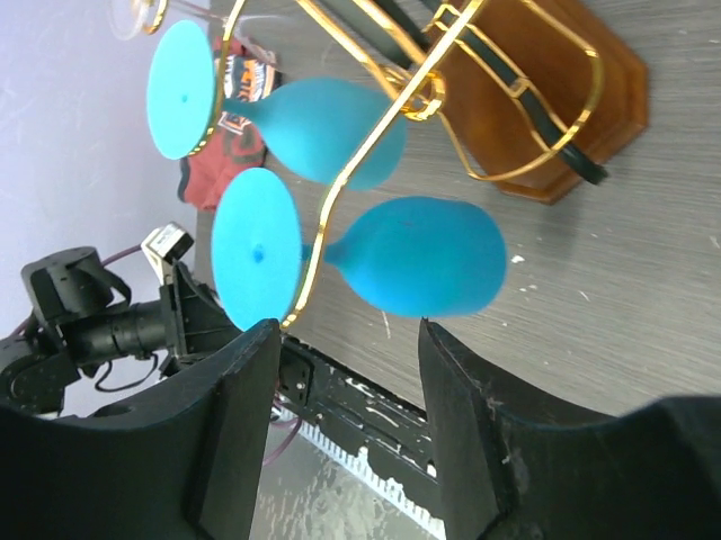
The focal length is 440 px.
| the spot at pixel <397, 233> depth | 9.6 in |
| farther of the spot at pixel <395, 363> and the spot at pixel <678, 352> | the spot at pixel <395, 363> |
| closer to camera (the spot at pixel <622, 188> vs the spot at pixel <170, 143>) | the spot at pixel <170, 143> |
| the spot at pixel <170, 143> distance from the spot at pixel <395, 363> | 13.7 in |
